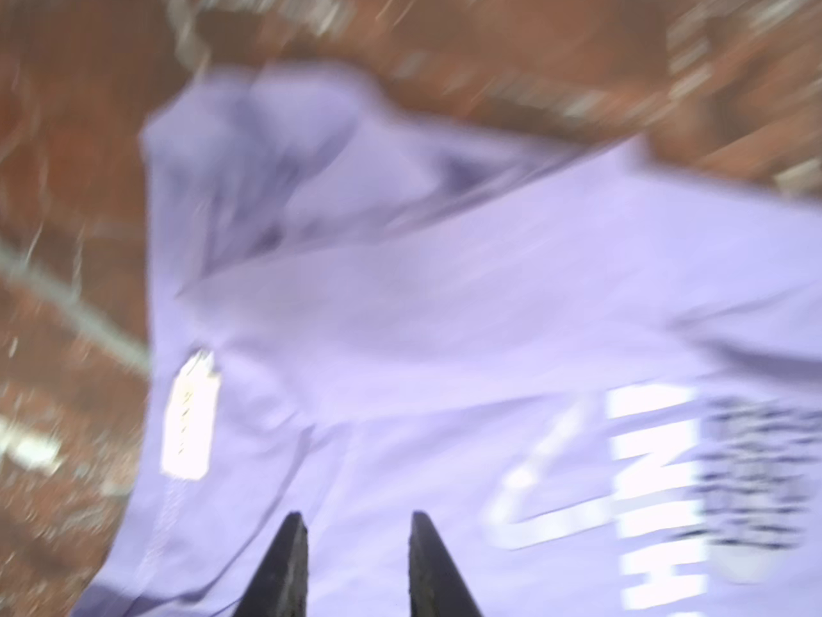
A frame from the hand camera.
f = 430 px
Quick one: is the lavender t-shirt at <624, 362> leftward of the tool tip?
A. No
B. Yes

A

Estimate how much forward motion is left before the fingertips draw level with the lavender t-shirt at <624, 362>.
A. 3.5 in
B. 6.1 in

A

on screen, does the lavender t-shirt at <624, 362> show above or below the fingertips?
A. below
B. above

B

